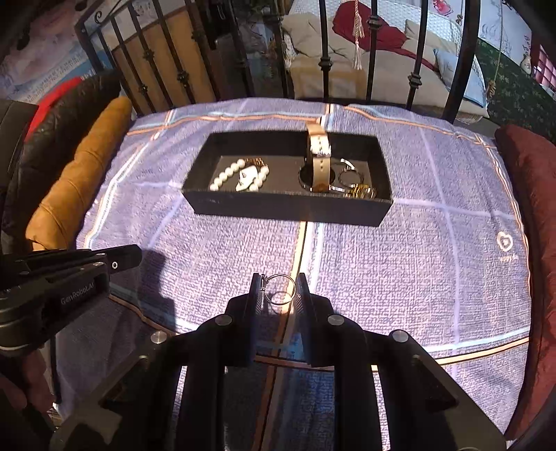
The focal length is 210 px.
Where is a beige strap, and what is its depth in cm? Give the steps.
Location: (318, 156)
Opposite edges: (309, 157), (331, 155)
Apparent size = √((331 − 309)² + (157 − 155)²) = 22 px
Actual size ≈ 2.0 cm
Distance from the camera = focal length × actual size / apparent size = 210 × 2.0 / 22 = 19.1 cm
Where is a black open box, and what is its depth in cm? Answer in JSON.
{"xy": [288, 208], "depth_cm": 19.5}
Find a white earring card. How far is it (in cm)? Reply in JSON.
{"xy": [245, 182], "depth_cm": 23.8}
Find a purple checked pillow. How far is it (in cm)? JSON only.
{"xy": [417, 260], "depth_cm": 16.9}
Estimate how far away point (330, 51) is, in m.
0.870
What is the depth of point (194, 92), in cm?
59.5
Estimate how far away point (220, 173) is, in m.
0.256
